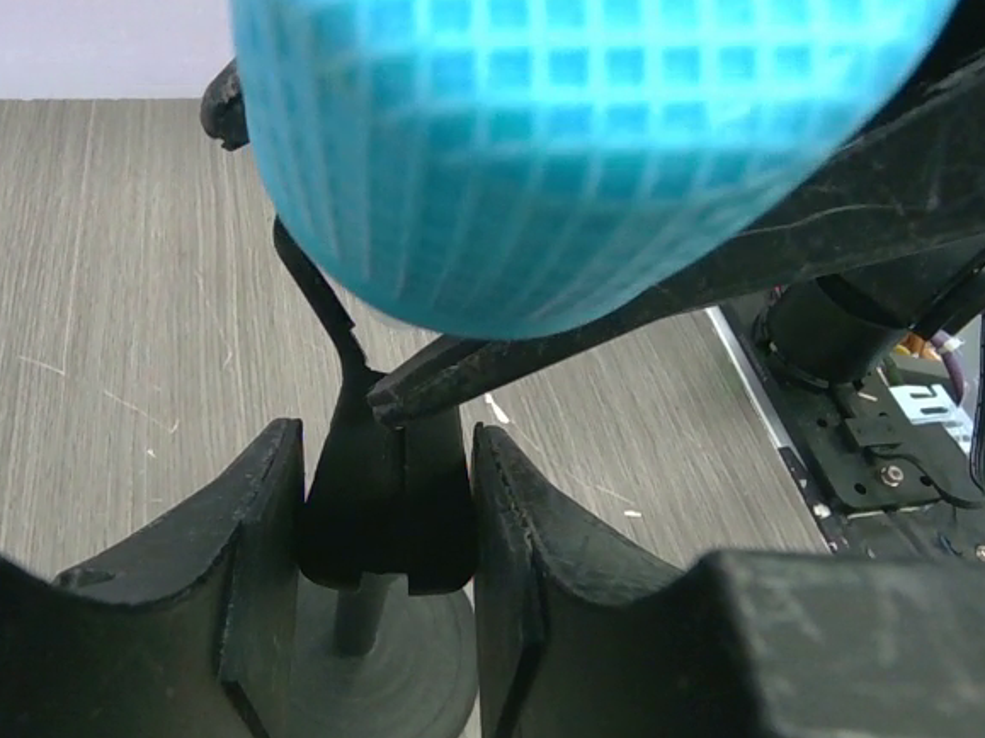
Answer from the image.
> Looking at this photo, what's the depth of the black clip at (390, 507)?
12.5 centimeters.
